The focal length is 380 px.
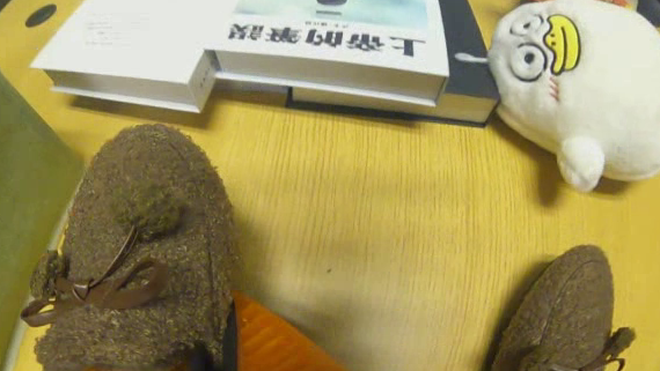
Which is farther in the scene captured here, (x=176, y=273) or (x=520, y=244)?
(x=520, y=244)

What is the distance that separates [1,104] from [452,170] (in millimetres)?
314

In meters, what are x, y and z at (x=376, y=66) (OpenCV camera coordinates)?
(0.033, -0.085, 0.231)

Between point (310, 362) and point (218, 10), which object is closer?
point (310, 362)

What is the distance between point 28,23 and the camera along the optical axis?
0.38 meters

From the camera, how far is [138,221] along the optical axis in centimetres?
11.5

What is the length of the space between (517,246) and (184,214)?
0.23 metres

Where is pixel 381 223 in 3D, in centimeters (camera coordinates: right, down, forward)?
(3.6, 3.0, 25.9)

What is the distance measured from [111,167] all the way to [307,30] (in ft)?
0.58

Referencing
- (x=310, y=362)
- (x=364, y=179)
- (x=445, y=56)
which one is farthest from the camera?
(x=364, y=179)

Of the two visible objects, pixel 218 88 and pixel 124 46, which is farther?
pixel 218 88

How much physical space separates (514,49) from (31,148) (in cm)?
35.7

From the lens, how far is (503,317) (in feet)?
0.75

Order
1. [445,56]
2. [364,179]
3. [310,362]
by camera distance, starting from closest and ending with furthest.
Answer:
[310,362], [445,56], [364,179]

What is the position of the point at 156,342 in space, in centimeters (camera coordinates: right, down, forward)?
(-4.5, 5.3, 9.2)

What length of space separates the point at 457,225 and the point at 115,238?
0.718 ft

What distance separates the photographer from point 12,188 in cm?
18.4

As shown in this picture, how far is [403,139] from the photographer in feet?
0.95

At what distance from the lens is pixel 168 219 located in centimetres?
12.0

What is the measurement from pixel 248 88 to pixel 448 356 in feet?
0.91

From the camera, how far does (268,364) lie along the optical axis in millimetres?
95

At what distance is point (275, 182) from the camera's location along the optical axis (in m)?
0.27

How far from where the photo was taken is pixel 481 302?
0.765ft
